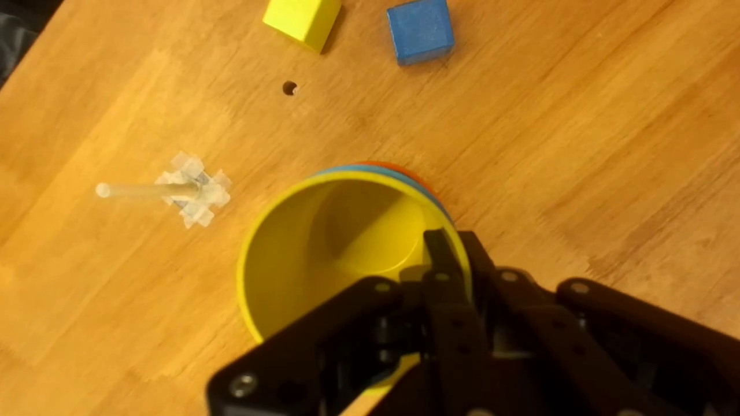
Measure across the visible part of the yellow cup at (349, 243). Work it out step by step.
Real span ~ 7.8 cm
Endpoints: (237, 266), (452, 223)
Apparent span = sqrt((452 - 237)**2 + (266 - 223)**2) = 219 px
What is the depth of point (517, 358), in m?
0.10
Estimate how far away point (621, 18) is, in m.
0.26
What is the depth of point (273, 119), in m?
0.29
